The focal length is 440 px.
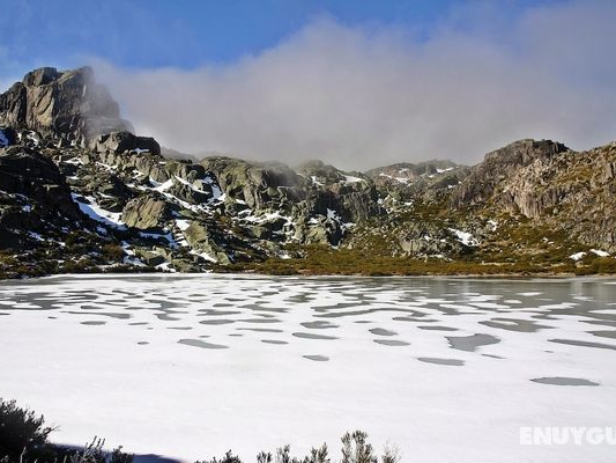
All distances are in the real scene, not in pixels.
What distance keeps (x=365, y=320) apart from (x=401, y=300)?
10.2 m

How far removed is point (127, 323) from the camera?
19.1m

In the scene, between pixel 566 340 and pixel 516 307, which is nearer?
pixel 566 340

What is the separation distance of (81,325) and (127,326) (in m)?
1.95

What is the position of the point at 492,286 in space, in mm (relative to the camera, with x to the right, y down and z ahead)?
(19201, 5728, 45144)

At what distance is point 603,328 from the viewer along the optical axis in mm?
17217

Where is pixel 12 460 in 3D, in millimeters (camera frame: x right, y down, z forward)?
(-3458, 2671, 5150)

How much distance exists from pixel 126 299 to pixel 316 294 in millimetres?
13897

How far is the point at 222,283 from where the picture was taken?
53500mm

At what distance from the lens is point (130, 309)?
24399 millimetres

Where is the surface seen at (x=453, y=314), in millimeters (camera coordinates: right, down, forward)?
(7358, 4188, 21989)

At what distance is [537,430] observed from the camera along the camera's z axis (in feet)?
23.9

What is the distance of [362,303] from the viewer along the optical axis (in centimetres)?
2754

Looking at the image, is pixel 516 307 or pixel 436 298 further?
pixel 436 298

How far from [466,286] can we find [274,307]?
2735 centimetres

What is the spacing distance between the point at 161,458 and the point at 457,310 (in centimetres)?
2000

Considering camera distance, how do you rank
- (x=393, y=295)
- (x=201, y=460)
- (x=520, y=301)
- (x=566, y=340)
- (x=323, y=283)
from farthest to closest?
1. (x=323, y=283)
2. (x=393, y=295)
3. (x=520, y=301)
4. (x=566, y=340)
5. (x=201, y=460)

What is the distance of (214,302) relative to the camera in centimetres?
2815

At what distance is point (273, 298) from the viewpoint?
3175 centimetres

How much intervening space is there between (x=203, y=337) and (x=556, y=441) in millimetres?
11750

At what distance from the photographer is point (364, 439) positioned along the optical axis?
632cm

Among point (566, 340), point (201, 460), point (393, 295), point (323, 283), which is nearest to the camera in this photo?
point (201, 460)

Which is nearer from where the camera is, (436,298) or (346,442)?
(346,442)
